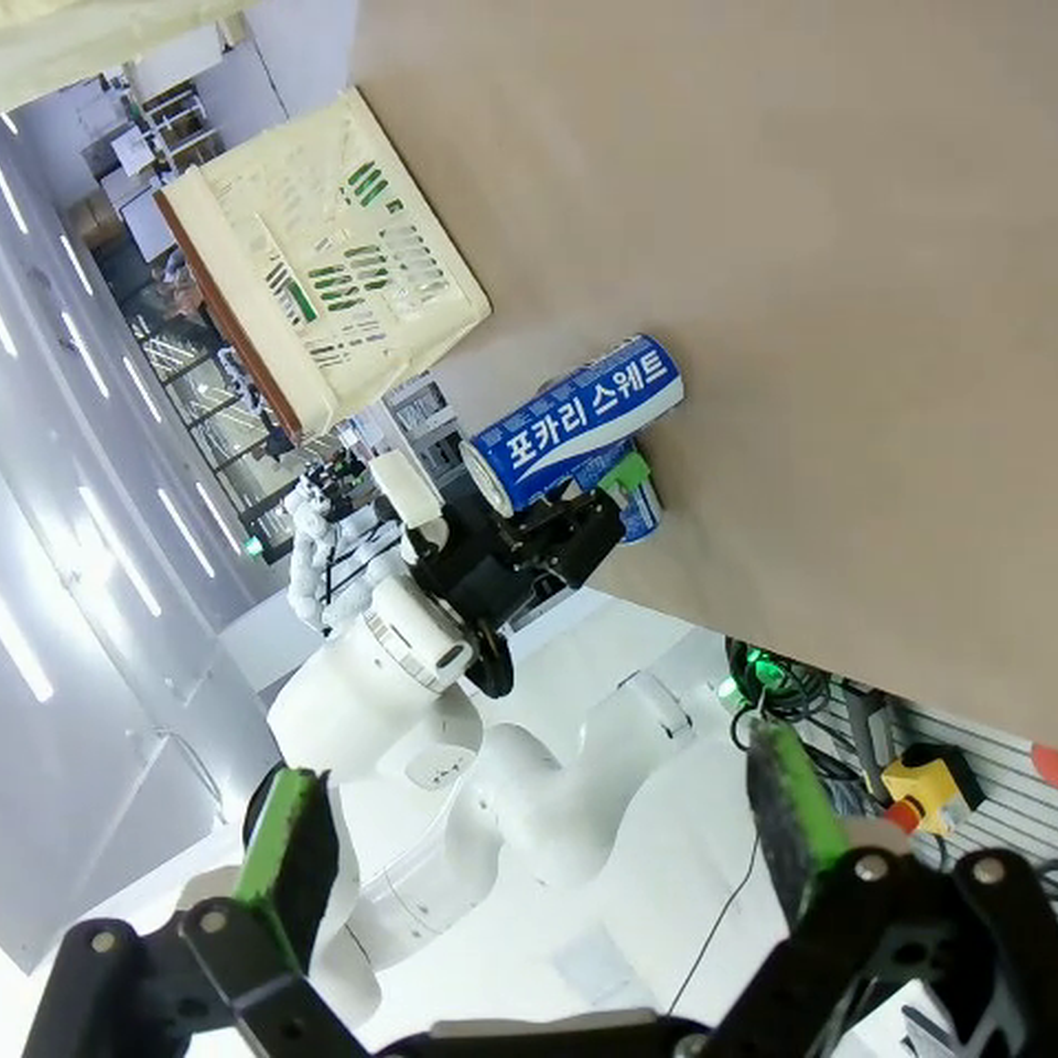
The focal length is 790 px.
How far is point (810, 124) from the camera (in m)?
0.261
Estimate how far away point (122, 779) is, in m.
3.358
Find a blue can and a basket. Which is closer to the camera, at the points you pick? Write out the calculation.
Blue can: pixel (616, 395), depth ≈ 45.7 cm
Basket: pixel (331, 274), depth ≈ 63.3 cm
Compare the depths: 45.7 < 63.3
Answer: blue can
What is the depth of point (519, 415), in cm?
45.3
